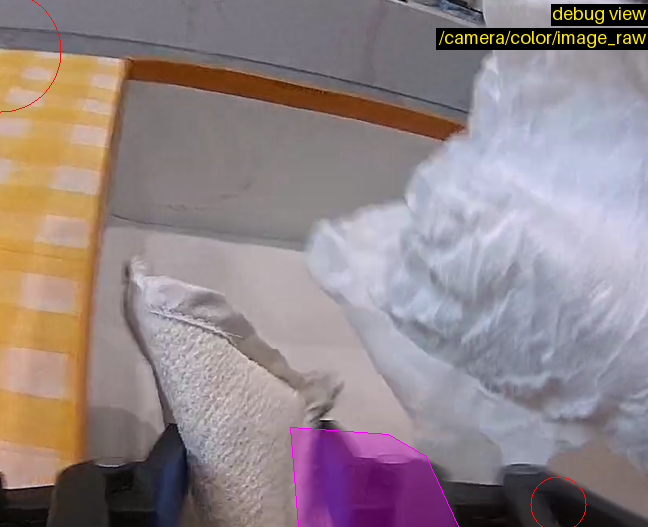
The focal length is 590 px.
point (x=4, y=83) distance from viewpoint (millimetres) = 465
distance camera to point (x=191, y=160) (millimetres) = 347
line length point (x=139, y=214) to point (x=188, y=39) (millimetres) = 1484
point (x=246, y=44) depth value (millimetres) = 1720
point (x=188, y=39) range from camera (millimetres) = 1671
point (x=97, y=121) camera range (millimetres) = 458
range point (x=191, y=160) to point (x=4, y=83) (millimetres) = 259
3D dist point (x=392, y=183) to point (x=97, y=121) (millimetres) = 250
